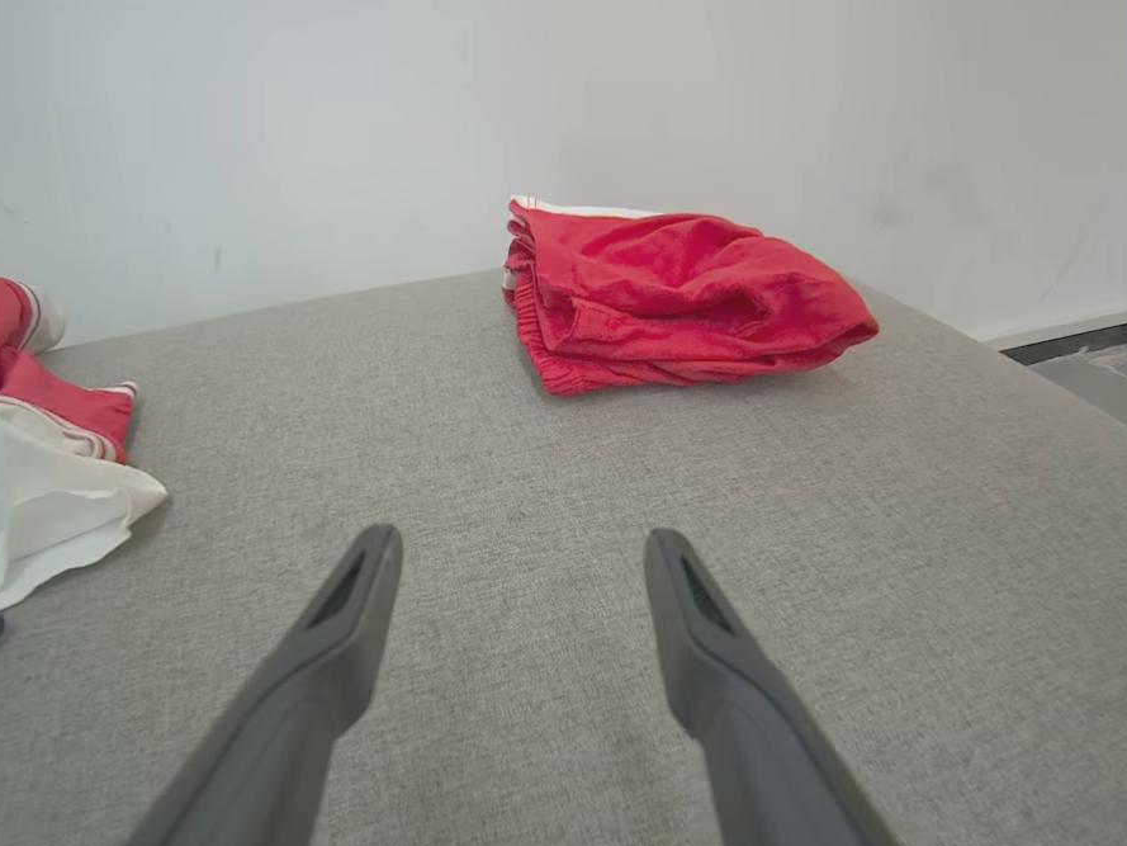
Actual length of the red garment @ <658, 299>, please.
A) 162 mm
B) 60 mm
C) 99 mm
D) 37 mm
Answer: A)
